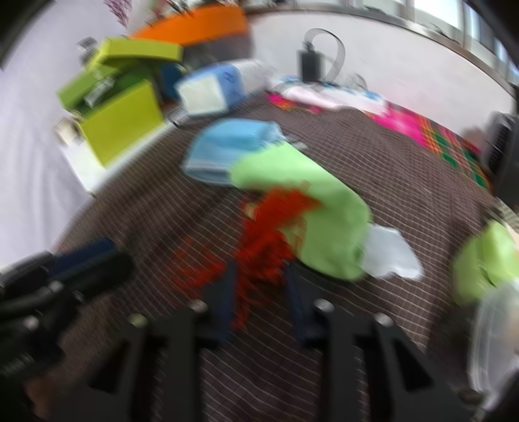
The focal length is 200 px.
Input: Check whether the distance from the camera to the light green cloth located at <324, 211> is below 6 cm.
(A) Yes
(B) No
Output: (B)
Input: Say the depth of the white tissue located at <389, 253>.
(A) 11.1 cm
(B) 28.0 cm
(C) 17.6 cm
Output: (A)
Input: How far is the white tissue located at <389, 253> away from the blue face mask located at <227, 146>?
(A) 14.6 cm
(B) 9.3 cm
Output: (A)
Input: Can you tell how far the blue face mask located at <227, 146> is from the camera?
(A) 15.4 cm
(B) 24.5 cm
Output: (A)
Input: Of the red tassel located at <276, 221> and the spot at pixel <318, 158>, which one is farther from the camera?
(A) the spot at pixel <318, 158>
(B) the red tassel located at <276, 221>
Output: (A)
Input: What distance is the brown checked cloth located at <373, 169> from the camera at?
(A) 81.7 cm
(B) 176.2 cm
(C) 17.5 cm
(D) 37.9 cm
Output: (C)
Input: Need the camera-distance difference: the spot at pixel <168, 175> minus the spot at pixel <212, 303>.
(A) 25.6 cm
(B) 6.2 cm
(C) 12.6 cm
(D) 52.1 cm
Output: (C)
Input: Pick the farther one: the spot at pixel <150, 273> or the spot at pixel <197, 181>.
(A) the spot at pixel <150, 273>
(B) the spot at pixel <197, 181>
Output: (B)
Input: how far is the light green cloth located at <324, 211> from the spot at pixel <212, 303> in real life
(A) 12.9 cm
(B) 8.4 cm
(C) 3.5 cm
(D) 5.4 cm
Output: (B)
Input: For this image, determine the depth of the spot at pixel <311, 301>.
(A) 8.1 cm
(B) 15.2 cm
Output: (A)
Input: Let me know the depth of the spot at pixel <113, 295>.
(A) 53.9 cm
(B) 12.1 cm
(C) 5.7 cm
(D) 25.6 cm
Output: (B)
